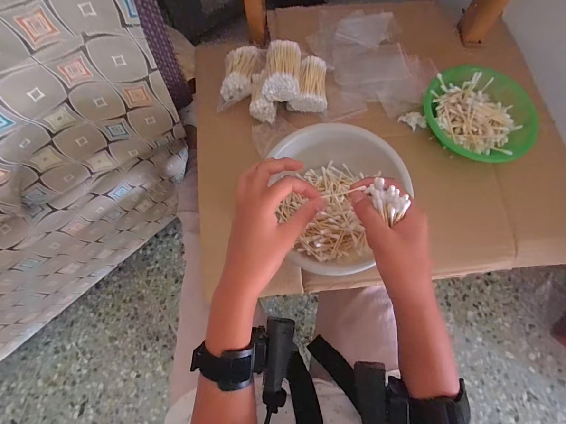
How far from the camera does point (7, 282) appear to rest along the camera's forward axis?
538 mm

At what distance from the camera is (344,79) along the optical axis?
18.68 inches

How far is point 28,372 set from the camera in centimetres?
77.9

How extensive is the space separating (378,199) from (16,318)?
82.9cm

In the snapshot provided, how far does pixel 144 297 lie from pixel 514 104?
3.074 feet

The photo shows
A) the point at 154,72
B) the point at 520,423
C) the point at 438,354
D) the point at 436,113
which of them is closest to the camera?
the point at 438,354

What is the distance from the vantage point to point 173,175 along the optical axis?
670 mm

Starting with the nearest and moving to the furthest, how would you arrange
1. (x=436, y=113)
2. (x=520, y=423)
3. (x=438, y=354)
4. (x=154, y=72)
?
1. (x=438, y=354)
2. (x=154, y=72)
3. (x=436, y=113)
4. (x=520, y=423)

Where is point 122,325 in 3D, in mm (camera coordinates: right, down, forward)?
(-453, 321, 808)

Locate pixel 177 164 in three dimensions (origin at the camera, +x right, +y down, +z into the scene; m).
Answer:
(-0.242, -0.108, 0.655)

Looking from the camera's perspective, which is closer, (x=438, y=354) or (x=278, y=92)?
(x=438, y=354)

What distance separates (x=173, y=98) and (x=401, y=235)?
0.392 metres

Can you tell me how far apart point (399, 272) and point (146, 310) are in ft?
2.537

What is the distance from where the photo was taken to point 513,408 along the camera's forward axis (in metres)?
0.716

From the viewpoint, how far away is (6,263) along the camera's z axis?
506 mm

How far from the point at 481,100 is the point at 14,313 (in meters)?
0.986

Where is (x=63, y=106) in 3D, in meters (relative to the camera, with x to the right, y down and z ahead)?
(-0.286, -0.138, 0.373)

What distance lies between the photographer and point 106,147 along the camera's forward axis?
1.512ft

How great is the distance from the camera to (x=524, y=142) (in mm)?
421

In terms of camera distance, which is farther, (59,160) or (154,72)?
(59,160)

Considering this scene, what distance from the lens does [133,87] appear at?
398 mm

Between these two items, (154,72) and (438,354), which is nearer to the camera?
(438,354)

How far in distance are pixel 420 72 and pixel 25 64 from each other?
540 millimetres
